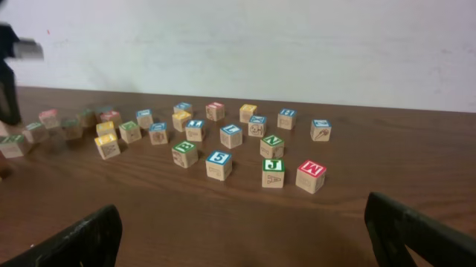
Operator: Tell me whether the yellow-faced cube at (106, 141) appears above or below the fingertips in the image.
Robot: above
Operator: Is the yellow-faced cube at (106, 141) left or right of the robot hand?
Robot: left
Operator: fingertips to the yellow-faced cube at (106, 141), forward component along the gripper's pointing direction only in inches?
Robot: 11.7 inches
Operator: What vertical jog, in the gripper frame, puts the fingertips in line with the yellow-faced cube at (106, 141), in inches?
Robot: 4.5 inches down
